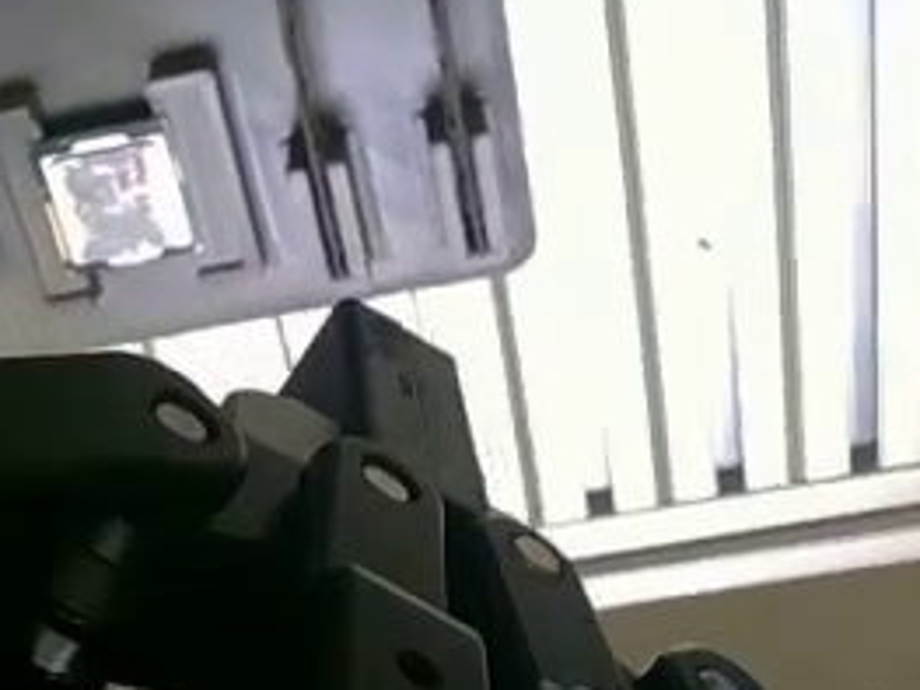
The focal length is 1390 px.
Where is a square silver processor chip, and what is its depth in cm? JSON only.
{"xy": [110, 183], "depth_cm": 35.3}
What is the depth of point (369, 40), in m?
0.344
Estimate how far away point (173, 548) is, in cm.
10.8
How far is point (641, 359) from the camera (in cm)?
39.8
